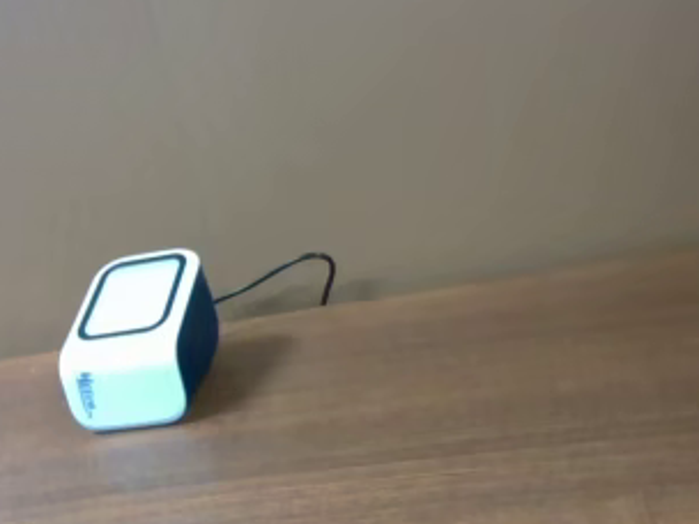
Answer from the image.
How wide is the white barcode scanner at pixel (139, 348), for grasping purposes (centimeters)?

It's about 11.1 centimeters across.

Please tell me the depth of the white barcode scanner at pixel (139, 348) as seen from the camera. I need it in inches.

Close to 19.8 inches.

